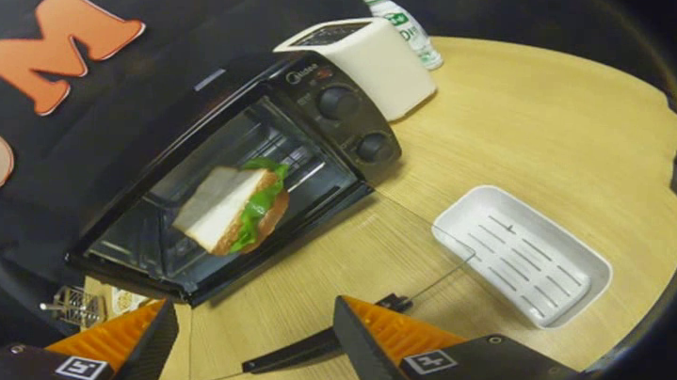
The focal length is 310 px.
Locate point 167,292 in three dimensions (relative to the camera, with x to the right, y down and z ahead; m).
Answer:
(-0.199, 0.145, 0.309)

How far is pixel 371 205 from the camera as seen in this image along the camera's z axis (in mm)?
342

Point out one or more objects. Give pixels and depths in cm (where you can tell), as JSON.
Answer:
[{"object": "lettuce sandwich", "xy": [234, 207], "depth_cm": 29.1}, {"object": "black toaster oven", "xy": [245, 168]}]

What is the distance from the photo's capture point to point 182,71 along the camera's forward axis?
538 millimetres

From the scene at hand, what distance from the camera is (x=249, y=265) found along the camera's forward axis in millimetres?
330

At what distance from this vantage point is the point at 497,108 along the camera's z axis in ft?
1.097

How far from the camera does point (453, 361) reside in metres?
0.077

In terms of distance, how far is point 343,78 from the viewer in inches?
10.08

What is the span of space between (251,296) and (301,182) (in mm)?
166

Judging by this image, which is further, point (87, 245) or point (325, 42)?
point (325, 42)

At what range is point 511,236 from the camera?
23.6 cm

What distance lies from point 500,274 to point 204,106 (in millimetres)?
304

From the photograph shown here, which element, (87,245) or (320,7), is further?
(320,7)

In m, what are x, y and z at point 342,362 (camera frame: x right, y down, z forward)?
(0.014, 0.174, 0.236)

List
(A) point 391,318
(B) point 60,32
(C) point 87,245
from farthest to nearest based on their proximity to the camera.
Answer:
(B) point 60,32 → (C) point 87,245 → (A) point 391,318

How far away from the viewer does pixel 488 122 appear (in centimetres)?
33.1

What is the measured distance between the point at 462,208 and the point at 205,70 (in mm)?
574

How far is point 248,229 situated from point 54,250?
2.423 ft
